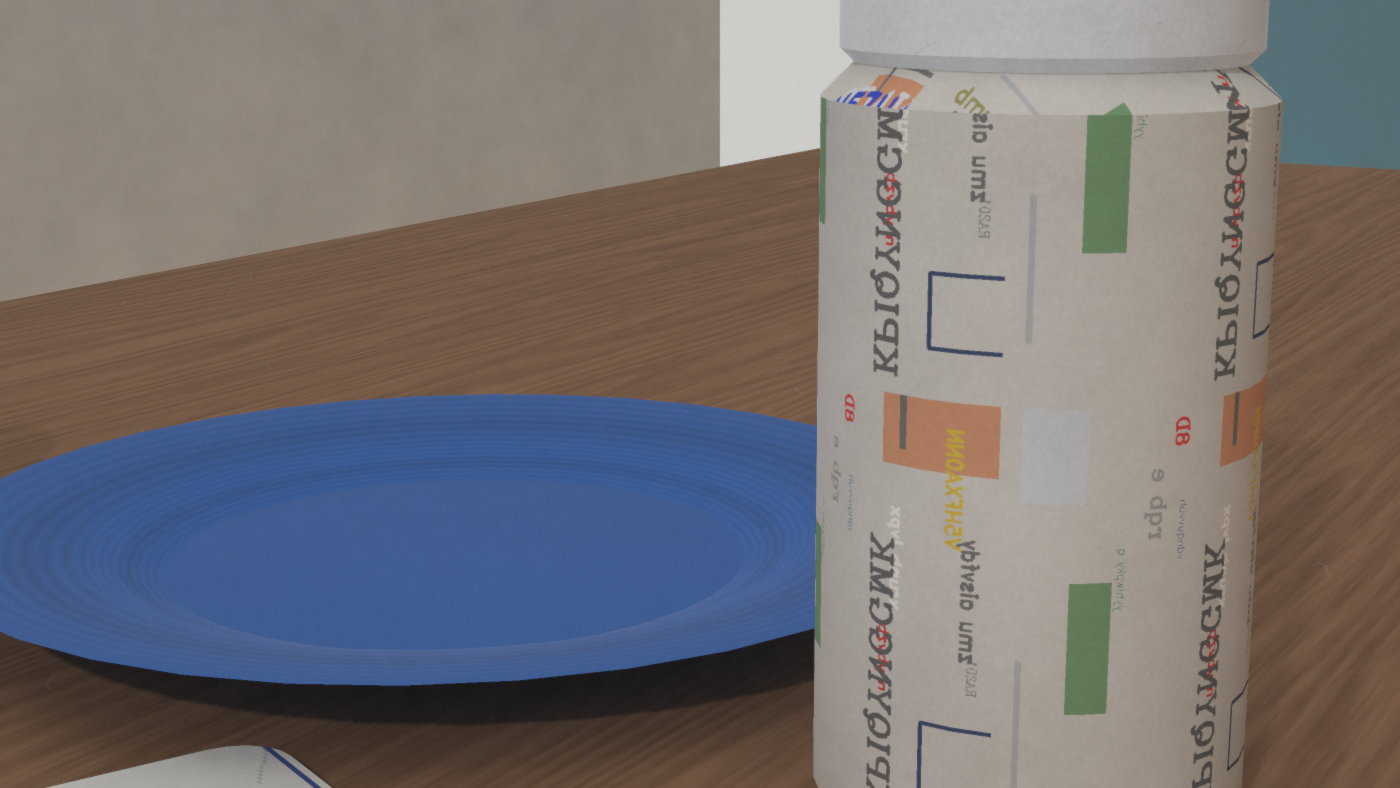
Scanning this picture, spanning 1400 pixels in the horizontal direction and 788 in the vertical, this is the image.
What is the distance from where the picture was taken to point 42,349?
0.67 m

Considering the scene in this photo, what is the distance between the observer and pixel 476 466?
1.609 feet

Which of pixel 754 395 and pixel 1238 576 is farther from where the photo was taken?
pixel 754 395

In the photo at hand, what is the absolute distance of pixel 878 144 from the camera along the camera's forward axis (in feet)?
0.90

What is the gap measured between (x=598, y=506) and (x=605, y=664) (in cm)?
13.2

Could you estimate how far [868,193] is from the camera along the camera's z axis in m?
0.28

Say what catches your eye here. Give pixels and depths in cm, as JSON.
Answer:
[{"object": "plate", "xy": [418, 540], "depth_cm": 43.7}]

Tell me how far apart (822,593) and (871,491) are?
2.4 centimetres

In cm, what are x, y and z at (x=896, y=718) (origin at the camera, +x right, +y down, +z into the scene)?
(2.8, 4.6, 28.9)

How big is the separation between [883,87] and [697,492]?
0.666ft

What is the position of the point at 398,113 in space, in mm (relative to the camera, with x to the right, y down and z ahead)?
(-165, -154, 1121)

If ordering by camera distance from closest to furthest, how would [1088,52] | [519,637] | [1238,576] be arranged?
1. [1088,52]
2. [1238,576]
3. [519,637]

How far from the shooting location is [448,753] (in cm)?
34.0

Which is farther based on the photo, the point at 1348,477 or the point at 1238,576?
the point at 1348,477

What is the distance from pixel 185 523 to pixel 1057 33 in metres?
0.25

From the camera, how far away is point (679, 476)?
0.48m

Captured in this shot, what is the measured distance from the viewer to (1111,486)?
0.27 meters

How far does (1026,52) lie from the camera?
263 mm
